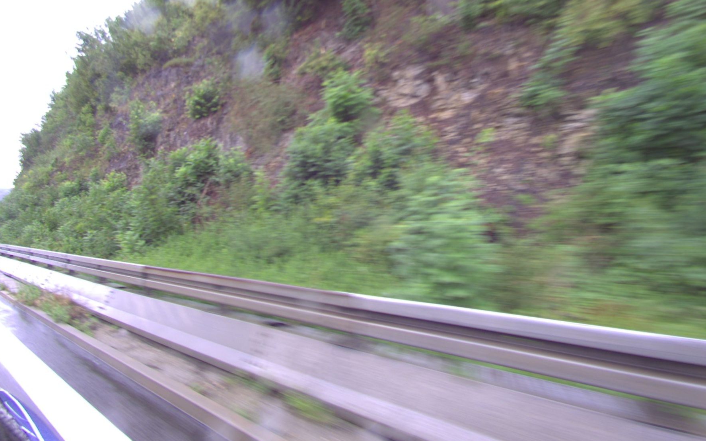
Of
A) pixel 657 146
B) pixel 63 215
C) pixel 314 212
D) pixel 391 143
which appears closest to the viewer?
pixel 657 146

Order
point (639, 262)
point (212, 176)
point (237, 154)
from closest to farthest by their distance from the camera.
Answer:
point (639, 262) < point (237, 154) < point (212, 176)

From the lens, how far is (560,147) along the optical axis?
7.49 metres

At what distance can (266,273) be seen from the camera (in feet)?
23.3

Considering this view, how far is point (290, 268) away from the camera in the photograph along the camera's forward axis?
688 centimetres

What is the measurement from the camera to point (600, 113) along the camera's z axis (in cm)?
637

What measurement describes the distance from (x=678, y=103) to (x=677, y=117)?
204mm

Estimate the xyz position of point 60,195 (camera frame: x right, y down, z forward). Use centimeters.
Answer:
(-1961, -160, 2621)

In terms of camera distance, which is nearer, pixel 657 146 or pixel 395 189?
pixel 657 146

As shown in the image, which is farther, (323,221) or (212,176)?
(212,176)

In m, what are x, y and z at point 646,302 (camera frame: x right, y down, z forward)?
(3.12, 0.86, 4.29)

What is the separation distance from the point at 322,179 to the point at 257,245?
8.27 feet

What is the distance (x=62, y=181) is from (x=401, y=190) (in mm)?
31415

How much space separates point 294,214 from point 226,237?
5.65 ft

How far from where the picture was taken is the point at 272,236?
7.75 meters

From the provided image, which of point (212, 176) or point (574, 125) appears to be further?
point (212, 176)

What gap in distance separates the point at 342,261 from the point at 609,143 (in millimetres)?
4826

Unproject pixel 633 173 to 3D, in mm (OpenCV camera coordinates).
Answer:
(4383, -717, 6318)

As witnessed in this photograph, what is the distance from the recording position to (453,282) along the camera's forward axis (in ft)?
20.8

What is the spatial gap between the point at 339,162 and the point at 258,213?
2.24 m

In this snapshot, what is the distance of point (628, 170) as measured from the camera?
20.8 feet

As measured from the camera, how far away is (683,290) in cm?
448

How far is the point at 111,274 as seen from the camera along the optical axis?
6.32m
